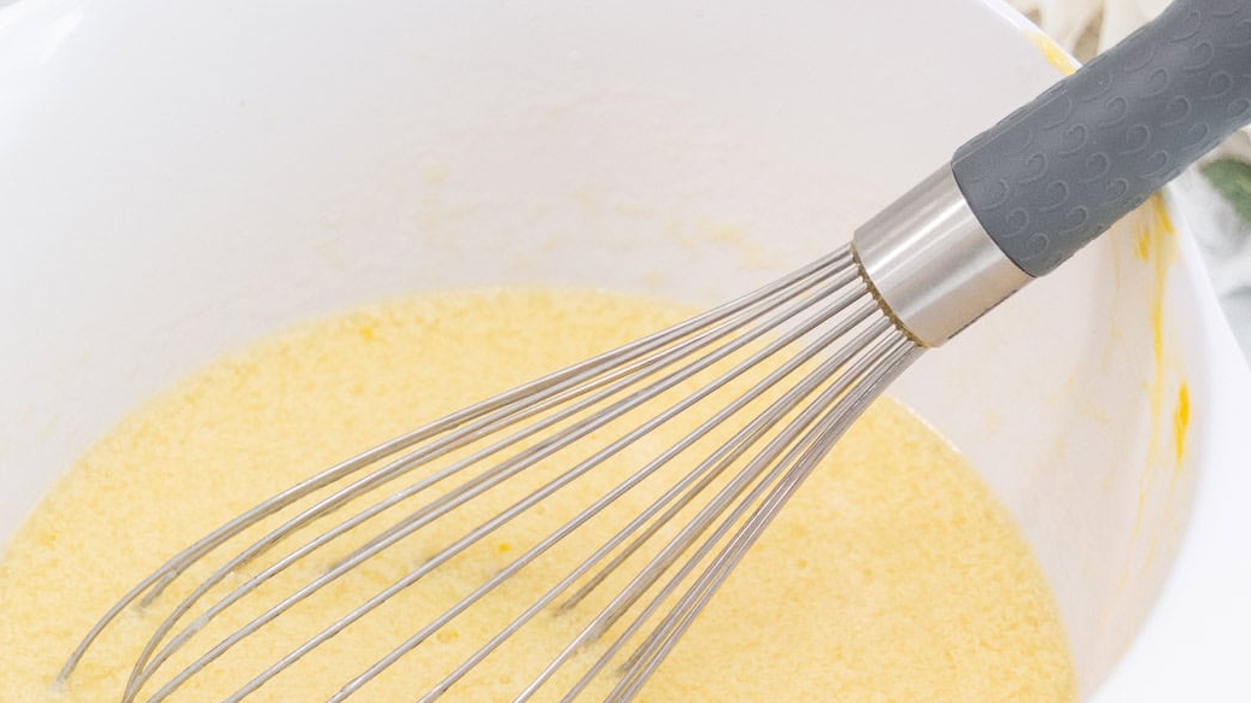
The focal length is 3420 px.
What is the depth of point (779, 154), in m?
0.576
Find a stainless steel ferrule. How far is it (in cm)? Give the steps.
Position in the image: (935, 259)
Edges: (894, 201), (976, 321)
Apparent size = sqrt((976 - 894)^2 + (321 - 201)^2) = 145 px
Physical size ≈ 2.0 cm
Depth = focal length * physical size / apparent size = 3420 * 2.0 / 145 = 47.2 cm
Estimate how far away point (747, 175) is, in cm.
58.2
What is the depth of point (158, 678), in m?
0.542
